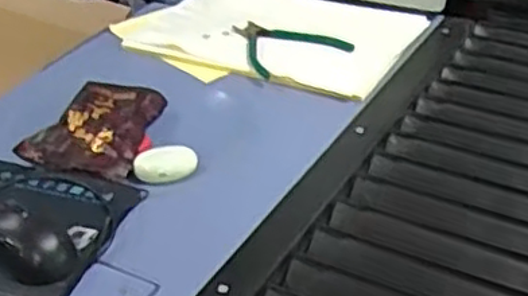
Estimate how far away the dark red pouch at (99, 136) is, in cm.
86.7
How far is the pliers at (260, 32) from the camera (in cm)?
97.3
